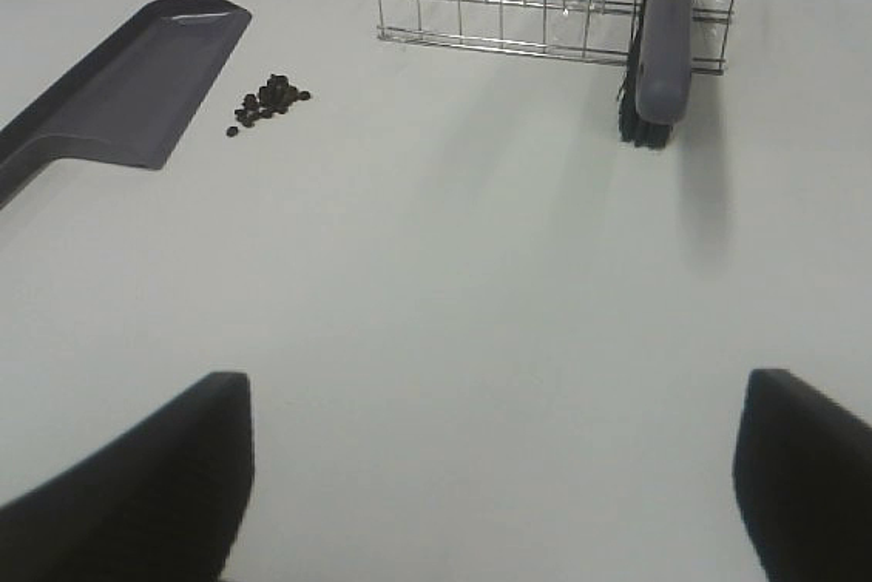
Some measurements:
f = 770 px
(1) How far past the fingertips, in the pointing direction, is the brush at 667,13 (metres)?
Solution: Approximately 0.379 metres.
